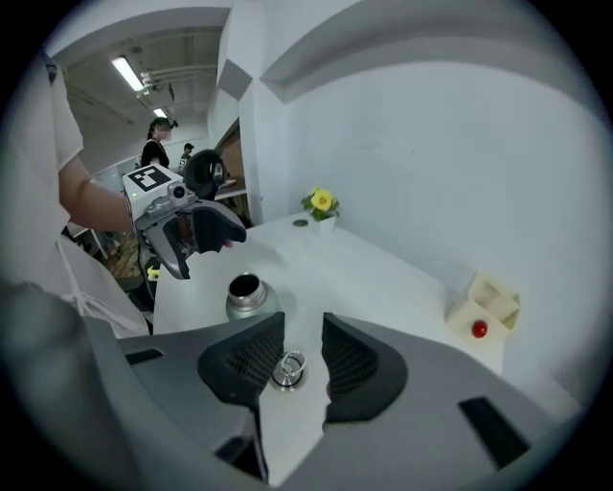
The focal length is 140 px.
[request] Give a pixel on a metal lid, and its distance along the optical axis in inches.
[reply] [287, 368], 7 in
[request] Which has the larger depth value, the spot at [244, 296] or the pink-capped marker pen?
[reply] Not in frame.
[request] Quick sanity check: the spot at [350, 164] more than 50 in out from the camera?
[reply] No.
